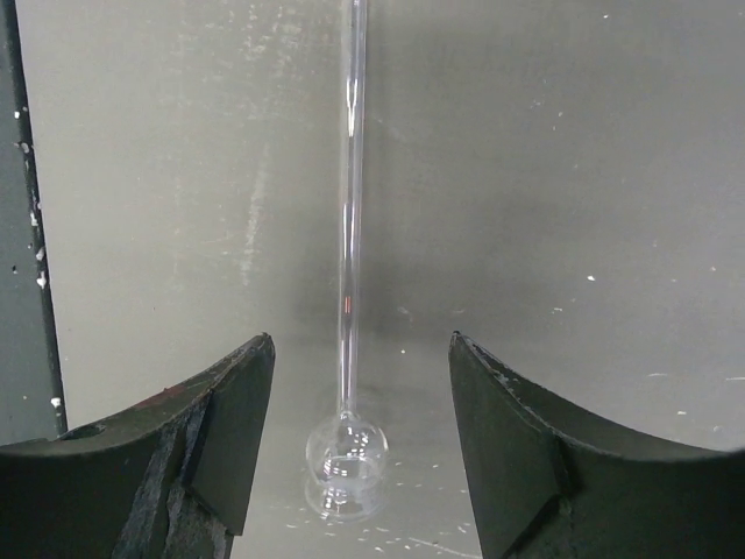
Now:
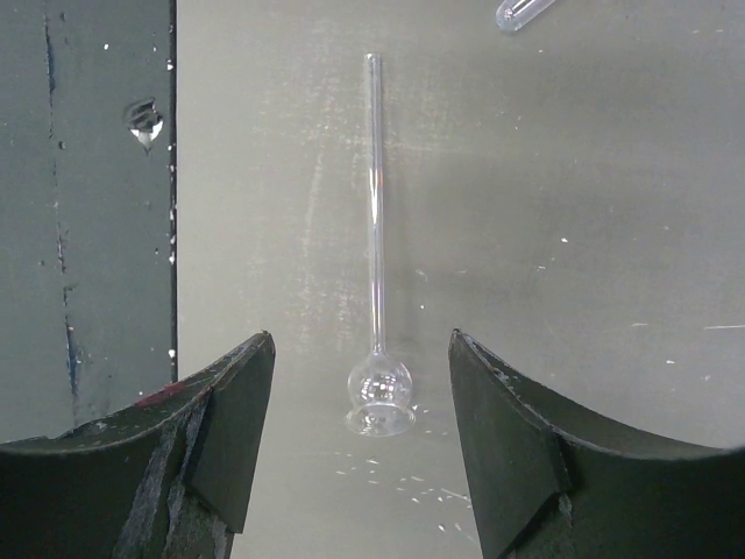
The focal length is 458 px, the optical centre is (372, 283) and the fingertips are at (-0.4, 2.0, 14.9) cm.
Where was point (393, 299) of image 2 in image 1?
[367, 344]
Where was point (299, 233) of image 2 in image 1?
[236, 254]
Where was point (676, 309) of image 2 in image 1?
[701, 358]
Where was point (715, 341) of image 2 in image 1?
[734, 392]
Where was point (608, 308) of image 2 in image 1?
[626, 356]
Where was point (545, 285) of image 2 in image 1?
[558, 330]
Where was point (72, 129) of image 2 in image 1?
out of view
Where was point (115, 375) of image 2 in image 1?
out of view
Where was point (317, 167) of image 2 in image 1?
[262, 162]
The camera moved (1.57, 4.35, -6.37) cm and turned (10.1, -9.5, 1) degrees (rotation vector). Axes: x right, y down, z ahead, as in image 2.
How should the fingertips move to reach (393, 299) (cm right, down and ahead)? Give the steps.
In image 1: (367, 344)
Lens distortion: small
Without the rotation = (367, 344) rotated by (-10.1, 9.5, -1) degrees = (447, 430)
Disparity in y = 430 − 299 = 131 px
Pixels from centre = 430 − 283 = 147 px
Depth = (focal length × move down − pixels from centre × move ahead) / disparity = (458 × 4.35 − 147 × (-6.37)) / 131 = (1992.3 − (-936.39)) / 131 = 2928.69 / 131 = 22.4 cm
Right of the camera = (x − centre x) × depth / focal length = (393 − 372) × 22.4 / 458 = 1.0 cm
Down from the camera = (y − centre y) × depth / focal length = (299 − 283) × 22.4 / 458 = 0.8 cm
Offset = (right, down, depth) − fingertips = (1.0, 0.8, 22.4) − (-0.4, 2.0, 14.9) = (1.4, -1.2, 7.5) cm
Between the fingers? no
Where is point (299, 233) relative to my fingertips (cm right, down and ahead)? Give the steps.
In image 1: (236, 254)
Lens distortion: small
Without the rotation = (236, 254) rotated by (-10.1, 9.5, -1) degrees = (315, 336)
Disparity in y = 336 − 233 = 103 px
Pixels from centre = 336 − 283 = 53 px
Depth = (focal length × move down − pixels from centre × move ahead) / disparity = (458 × 4.35 − 53 × (-6.37)) / 103 = (1992.3 − (-337.61)) / 103 = 2329.91 / 103 = 22.6 cm
Right of the camera = (x − centre x) × depth / focal length = (299 − 372) × 22.6 / 458 = -3.6 cm
Down from the camera = (y − centre y) × depth / focal length = (233 − 283) × 22.6 / 458 = -2.5 cm
Offset = (right, down, depth) − fingertips = (-3.6, -2.5, 22.6) − (-0.4, 2.0, 14.9) = (-3.2, -4.5, 7.7) cm
Between the fingers? no
